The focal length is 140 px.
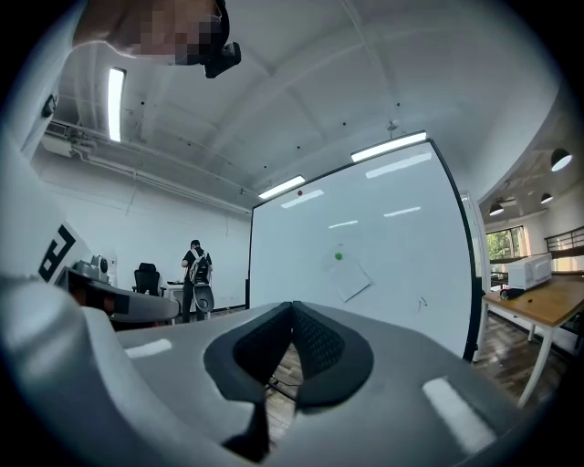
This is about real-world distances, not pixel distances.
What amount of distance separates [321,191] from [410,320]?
0.673 m

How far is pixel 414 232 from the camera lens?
39.5 centimetres

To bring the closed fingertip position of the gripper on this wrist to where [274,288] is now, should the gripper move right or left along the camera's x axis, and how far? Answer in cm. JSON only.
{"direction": "left", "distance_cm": 10.3}

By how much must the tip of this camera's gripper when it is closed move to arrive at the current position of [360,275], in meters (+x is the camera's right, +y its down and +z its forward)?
(0.272, 0.113, 0.389)

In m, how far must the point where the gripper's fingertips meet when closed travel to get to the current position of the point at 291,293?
0.640

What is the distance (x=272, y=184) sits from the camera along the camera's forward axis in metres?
3.899

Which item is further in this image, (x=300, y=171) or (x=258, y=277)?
(x=300, y=171)

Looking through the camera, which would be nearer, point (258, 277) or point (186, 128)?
point (258, 277)

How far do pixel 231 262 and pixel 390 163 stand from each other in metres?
3.633

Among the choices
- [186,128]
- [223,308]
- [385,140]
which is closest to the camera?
[186,128]

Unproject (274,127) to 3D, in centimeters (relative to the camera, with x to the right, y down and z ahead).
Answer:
(-36.1, -202.0, 225.8)

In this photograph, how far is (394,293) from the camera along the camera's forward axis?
15.86 inches

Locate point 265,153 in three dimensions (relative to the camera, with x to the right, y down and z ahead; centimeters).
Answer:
(-61.7, -180.2, 286.9)

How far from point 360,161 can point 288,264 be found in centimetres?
63.5

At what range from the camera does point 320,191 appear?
2.254ft

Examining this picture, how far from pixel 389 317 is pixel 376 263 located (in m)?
0.210

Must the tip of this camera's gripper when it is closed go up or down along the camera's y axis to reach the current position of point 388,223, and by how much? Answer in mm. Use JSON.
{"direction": "up", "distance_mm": 86}

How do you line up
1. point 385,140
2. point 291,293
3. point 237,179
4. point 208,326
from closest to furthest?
point 208,326
point 291,293
point 385,140
point 237,179

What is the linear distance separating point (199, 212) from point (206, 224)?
1.086 feet

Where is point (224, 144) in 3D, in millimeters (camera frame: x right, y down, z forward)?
(-1460, -1865, 2455)

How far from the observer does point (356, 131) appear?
2325 millimetres

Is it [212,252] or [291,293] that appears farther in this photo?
[212,252]

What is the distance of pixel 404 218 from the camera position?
1.393ft

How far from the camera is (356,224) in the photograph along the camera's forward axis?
21.41 inches

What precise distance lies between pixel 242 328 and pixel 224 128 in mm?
3165

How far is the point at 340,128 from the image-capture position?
7.512ft

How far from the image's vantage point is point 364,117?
6.533 feet
